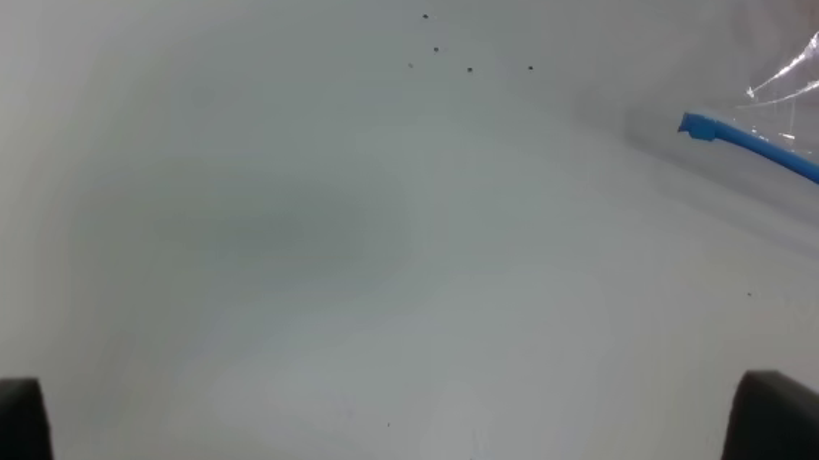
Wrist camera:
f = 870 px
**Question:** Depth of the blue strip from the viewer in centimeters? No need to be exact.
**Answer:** 46

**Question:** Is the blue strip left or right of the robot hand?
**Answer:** right

